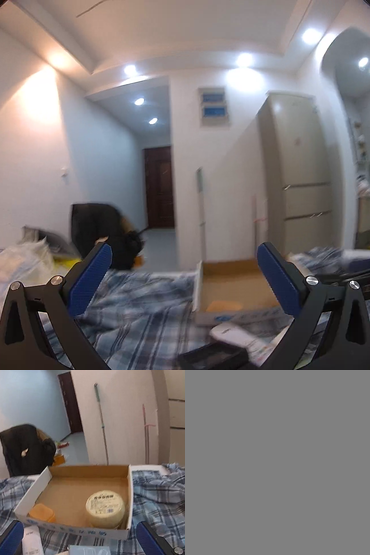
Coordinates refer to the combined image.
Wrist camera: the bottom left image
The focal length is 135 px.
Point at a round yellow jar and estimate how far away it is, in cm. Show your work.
Position in the image: (105, 509)
Edge pixels: (85, 507), (125, 510)
Apparent size = √((125 - 85)² + (510 - 507)²) = 40 px
Real size ≈ 6.9 cm
Distance = focal length · real size / apparent size = 135 · 6.9 / 40 = 23.3 cm
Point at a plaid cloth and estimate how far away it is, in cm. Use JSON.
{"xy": [177, 511], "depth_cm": 22.5}
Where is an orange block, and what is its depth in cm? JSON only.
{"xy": [42, 514], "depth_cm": 27.4}
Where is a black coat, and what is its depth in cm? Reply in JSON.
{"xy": [26, 448], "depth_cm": 139.1}
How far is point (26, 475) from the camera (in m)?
1.545
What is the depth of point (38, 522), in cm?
25.0
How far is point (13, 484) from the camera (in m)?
0.431
